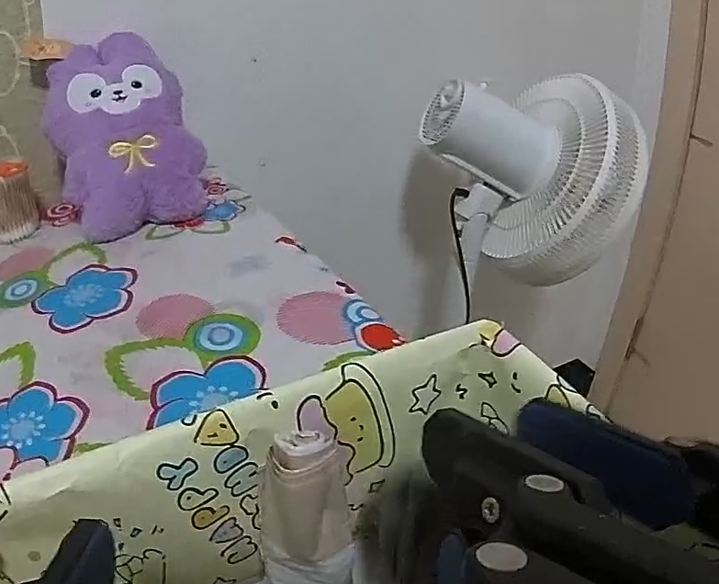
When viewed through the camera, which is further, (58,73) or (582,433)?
(58,73)

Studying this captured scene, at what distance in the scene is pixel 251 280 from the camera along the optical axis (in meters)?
0.407

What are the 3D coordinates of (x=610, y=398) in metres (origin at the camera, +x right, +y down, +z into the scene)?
(0.626, 0.237, 1.285)

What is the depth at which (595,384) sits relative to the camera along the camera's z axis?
1.317 m

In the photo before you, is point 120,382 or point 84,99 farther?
point 84,99

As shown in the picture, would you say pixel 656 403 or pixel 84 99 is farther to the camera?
pixel 656 403

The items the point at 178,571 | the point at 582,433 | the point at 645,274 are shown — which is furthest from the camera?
the point at 645,274

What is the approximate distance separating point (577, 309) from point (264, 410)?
1152 millimetres

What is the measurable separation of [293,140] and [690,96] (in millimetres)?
770

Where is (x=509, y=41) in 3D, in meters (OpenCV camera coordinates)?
(0.236, -0.384, 0.785)

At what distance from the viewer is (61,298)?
15.14 inches

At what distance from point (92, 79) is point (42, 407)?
331mm

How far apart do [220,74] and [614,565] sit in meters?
0.636

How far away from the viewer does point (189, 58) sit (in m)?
0.574

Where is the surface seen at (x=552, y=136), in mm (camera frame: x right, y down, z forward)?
(238, -194, 649)

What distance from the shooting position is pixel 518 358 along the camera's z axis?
0.183 metres

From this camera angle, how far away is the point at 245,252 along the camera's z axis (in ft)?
1.455

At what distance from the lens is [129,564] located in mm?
149

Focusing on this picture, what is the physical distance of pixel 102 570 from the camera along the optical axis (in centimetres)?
8.4

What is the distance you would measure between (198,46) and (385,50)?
0.799 ft

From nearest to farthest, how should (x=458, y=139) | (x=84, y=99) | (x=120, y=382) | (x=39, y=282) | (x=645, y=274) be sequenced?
(x=120, y=382) → (x=39, y=282) → (x=84, y=99) → (x=458, y=139) → (x=645, y=274)

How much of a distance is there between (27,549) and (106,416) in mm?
161

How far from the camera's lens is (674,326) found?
1072 millimetres
